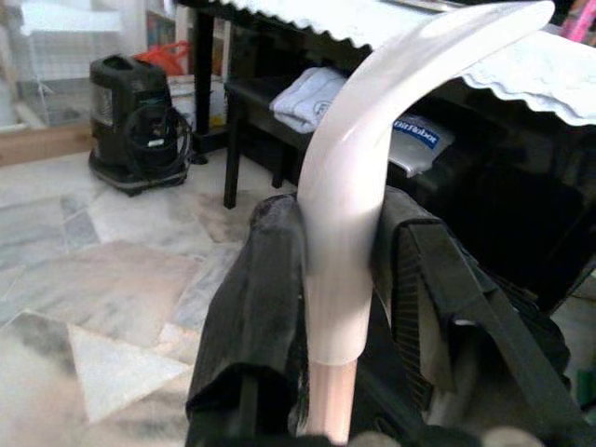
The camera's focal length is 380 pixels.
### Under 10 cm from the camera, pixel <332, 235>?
Yes.

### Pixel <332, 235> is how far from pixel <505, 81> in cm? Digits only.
81.8

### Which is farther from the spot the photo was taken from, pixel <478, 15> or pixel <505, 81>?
pixel <505, 81>

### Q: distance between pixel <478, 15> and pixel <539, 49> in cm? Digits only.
80.9

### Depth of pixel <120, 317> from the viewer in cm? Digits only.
91.6

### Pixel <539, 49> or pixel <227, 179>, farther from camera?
pixel <227, 179>

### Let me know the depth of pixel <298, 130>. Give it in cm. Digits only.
96.3

